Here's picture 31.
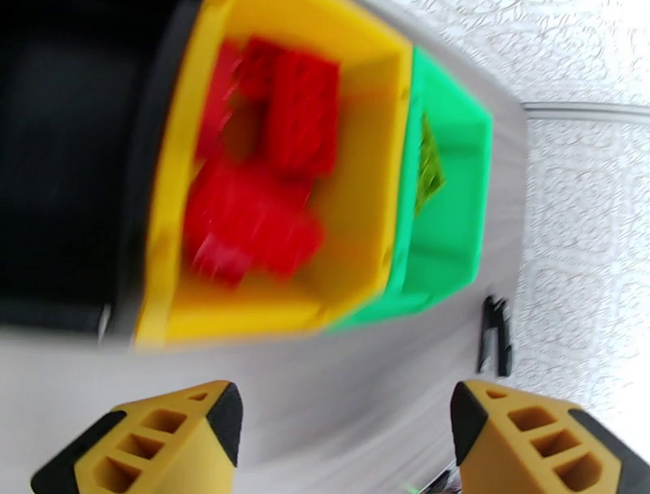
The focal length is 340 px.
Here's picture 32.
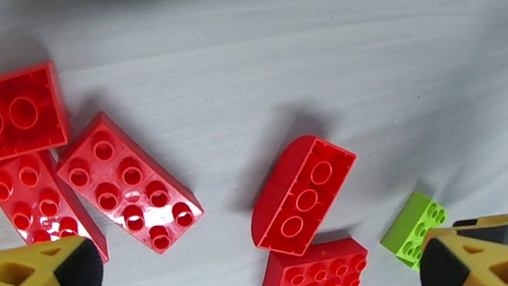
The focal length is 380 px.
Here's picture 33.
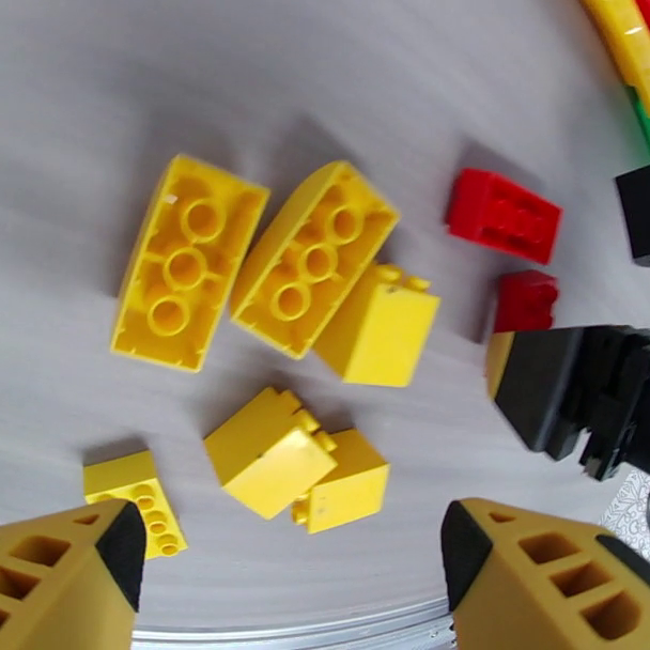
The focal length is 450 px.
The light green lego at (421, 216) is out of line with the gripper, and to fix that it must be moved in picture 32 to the left.
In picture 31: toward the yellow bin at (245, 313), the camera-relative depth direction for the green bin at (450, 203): closer
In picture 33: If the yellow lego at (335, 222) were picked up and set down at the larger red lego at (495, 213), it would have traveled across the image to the right.
